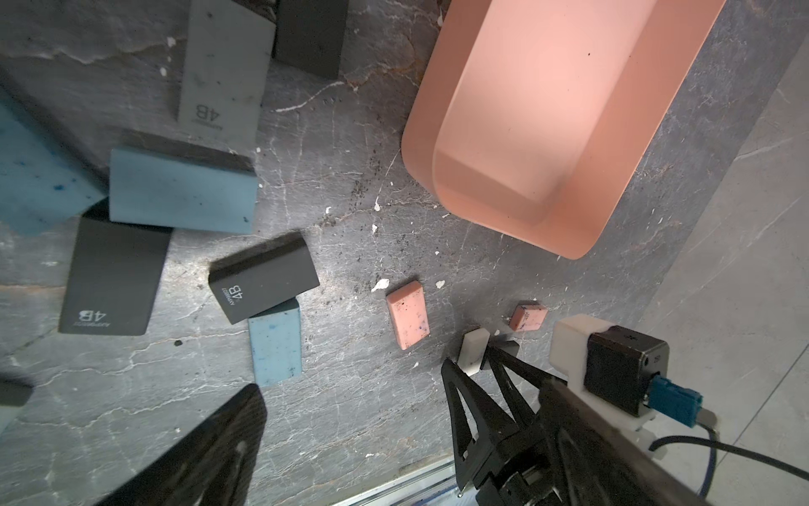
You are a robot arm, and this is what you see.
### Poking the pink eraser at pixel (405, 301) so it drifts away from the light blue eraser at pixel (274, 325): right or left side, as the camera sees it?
left

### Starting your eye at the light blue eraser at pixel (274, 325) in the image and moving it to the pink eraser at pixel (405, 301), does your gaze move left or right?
right

